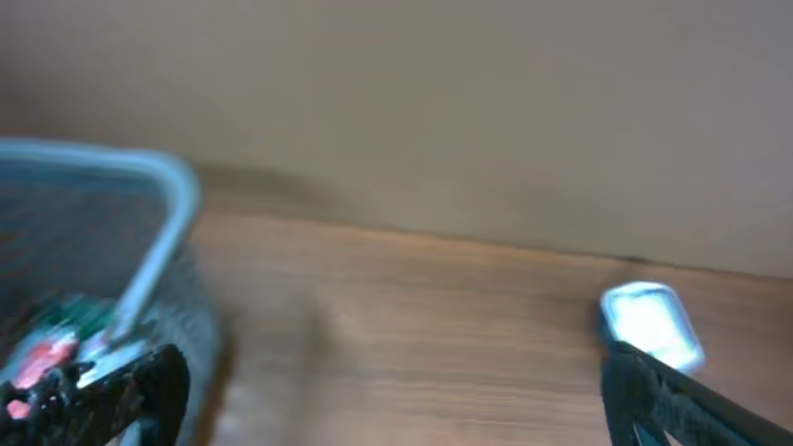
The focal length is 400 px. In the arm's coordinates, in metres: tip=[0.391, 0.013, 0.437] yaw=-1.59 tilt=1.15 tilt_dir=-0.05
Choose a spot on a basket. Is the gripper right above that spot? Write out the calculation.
Basket: at (100, 203)
Spot straight below the gripper: below the picture
Error right in the picture ≈ -0.273 m
Error up in the picture ≈ 0.225 m
Picture right, in the arm's axes = (cos(yaw), sin(yaw)) = (cos(-1.59), sin(-1.59)) = (-0.019, -1.000)
Picture up, in the arm's axes = (-sin(yaw), cos(yaw)) = (1.000, -0.019)
Move = error right * picture right + error up * picture up = -0.273 * (-0.019, -1.000) + 0.225 * (1.000, -0.019) = (0.230, 0.269) m
Target = tip + move = (0.391, 0.013) + (0.230, 0.269) = (0.621, 0.282) m
Distance to move = sqrt(0.230^2 + 0.269^2) = 0.354 m
Lined up (within 0.02 m)? 0.354 >= 0.02, so no
